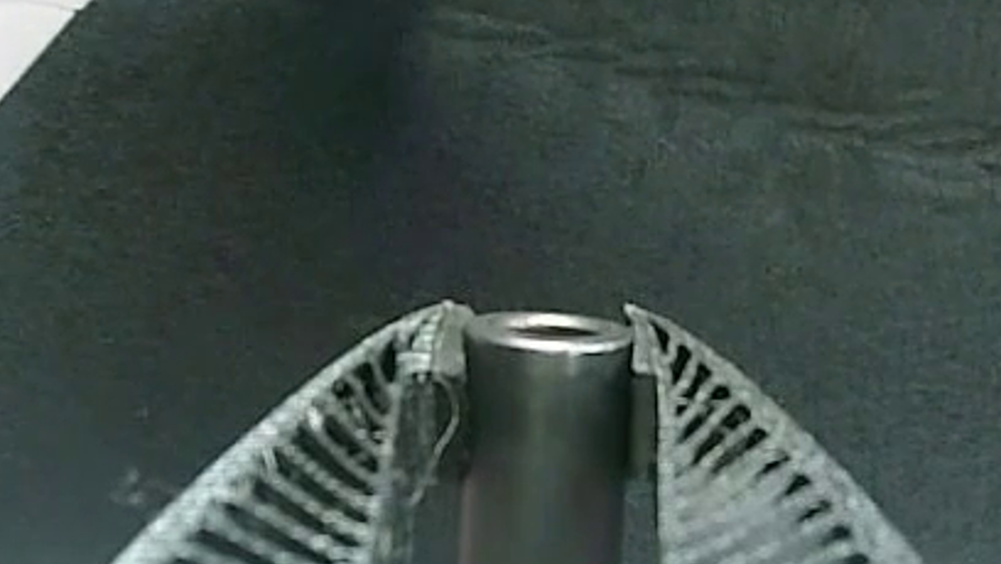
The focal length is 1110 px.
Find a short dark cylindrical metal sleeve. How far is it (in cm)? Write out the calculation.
Position in the image: (548, 496)
Edges: (462, 494), (624, 501)
Size in the image = √((624 - 462)² + (501 - 494)²) = 162 px
True size ≈ 1.9 cm
Distance = focal length · true size / size in the image = 1110 · 1.9 / 162 = 13.0 cm
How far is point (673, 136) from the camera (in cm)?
34.4
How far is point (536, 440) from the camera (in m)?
0.124
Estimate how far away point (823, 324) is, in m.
0.335
